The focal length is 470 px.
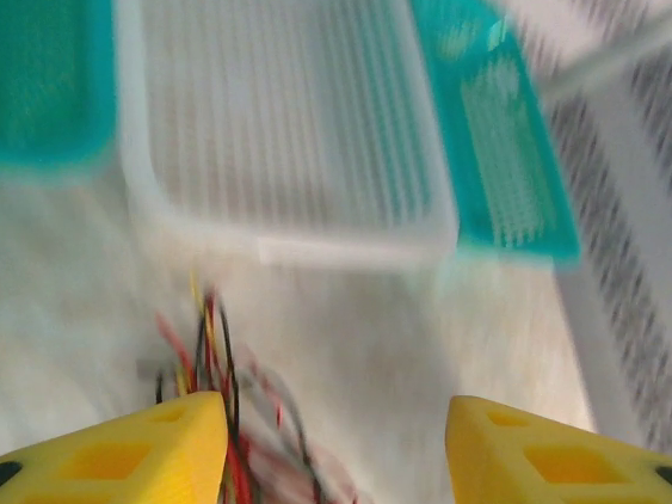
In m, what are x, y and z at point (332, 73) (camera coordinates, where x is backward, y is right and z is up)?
(-0.469, -0.004, 0.179)

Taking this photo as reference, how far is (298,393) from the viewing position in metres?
0.362

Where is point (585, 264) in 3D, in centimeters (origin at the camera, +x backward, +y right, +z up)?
(-77.8, 41.4, -2.1)

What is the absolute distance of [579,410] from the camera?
672mm

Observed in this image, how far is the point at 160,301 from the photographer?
0.309 meters

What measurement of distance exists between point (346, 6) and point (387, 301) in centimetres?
29.8

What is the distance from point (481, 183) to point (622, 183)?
0.928ft

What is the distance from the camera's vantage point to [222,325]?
335mm

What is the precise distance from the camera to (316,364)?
0.381 m

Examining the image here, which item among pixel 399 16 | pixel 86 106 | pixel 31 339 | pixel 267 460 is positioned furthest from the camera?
pixel 399 16

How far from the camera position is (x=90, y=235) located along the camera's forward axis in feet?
0.955

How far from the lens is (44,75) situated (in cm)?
24.0

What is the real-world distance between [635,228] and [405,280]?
467 mm

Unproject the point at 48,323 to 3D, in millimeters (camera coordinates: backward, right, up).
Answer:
(-262, -163, -40)

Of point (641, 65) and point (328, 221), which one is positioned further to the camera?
point (641, 65)

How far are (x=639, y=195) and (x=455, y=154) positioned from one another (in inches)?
12.92

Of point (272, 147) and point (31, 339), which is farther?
point (272, 147)

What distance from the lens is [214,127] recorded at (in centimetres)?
37.3

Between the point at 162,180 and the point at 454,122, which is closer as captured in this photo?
the point at 162,180

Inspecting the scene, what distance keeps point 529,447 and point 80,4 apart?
263 mm

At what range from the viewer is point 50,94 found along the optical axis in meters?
0.232

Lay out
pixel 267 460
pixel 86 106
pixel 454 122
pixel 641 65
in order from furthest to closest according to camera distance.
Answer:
pixel 641 65 > pixel 454 122 > pixel 267 460 > pixel 86 106

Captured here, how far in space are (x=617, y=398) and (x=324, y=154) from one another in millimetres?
612
